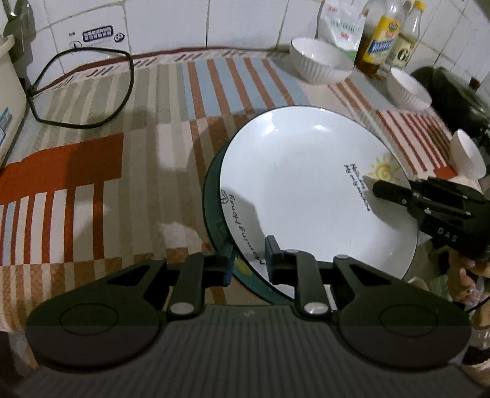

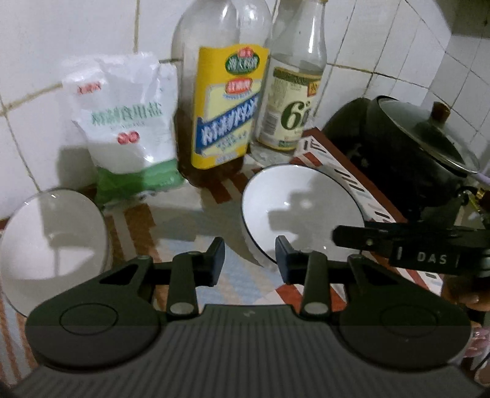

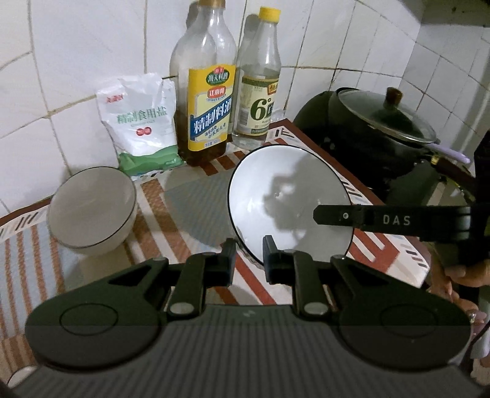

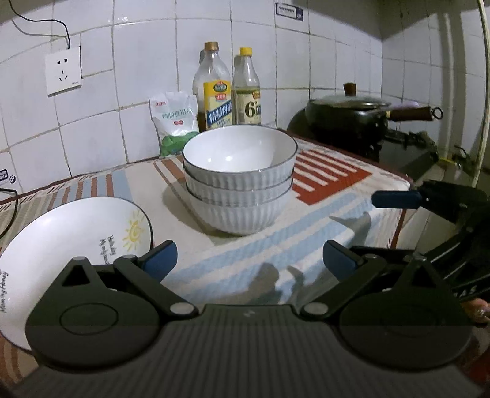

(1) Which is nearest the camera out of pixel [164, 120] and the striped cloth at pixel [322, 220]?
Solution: striped cloth at pixel [322, 220]
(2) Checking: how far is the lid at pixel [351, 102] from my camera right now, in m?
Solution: 0.536
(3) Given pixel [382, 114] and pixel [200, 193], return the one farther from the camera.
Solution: pixel [382, 114]
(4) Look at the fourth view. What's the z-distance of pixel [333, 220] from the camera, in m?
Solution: 0.273
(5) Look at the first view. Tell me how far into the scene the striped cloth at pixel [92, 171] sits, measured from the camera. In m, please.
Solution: 0.229
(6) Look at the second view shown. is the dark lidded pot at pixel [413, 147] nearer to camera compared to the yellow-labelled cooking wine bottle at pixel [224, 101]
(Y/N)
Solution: N
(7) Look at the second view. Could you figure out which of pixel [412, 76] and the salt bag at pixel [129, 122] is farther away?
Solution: pixel [412, 76]
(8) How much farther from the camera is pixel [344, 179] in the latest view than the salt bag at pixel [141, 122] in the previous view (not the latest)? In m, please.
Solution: 0.091
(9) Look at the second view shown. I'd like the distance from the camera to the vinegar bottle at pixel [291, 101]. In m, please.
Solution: 0.241
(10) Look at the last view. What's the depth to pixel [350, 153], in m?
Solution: 0.502
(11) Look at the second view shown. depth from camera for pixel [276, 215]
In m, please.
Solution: 0.225
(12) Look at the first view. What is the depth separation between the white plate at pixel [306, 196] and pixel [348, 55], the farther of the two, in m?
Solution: 0.194
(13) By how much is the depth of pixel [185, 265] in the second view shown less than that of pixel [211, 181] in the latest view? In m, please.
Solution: 0.112
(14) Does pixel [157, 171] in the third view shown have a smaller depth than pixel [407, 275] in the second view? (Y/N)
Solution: N
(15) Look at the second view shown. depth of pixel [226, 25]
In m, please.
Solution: 0.150
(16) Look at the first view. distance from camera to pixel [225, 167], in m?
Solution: 0.182
